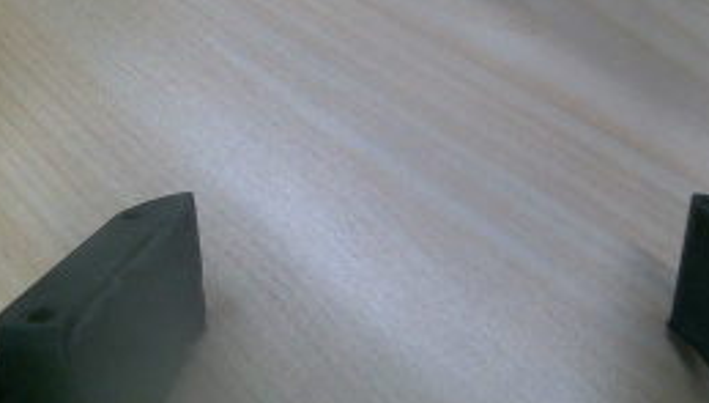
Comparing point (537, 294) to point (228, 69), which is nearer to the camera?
point (537, 294)

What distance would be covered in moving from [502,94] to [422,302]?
4.8 cm

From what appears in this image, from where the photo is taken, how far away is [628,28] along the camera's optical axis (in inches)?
5.09

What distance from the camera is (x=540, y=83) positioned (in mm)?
123

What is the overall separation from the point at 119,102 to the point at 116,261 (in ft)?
0.216

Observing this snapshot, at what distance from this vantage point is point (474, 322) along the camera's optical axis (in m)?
0.101

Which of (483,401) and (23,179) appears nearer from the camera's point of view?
(483,401)

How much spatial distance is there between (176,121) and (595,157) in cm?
8.4

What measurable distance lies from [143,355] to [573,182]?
0.081 metres

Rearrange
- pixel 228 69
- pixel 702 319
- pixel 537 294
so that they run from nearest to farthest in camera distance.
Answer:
pixel 702 319, pixel 537 294, pixel 228 69

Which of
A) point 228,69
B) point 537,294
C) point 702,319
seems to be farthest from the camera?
point 228,69

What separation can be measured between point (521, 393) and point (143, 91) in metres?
0.095

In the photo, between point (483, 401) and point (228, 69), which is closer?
point (483, 401)

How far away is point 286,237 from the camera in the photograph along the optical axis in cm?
11.0

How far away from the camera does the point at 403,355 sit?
0.099m

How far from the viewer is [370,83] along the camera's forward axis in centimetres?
12.5

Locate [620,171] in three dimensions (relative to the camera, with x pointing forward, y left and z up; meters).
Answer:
(0.113, -0.052, 0.006)

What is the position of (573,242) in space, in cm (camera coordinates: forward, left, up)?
(10.6, -4.0, -0.7)

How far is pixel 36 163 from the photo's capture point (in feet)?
0.395

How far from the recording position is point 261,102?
0.409 ft

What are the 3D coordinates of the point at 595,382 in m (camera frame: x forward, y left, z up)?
(0.095, -0.039, -0.029)

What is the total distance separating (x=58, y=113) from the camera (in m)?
0.126
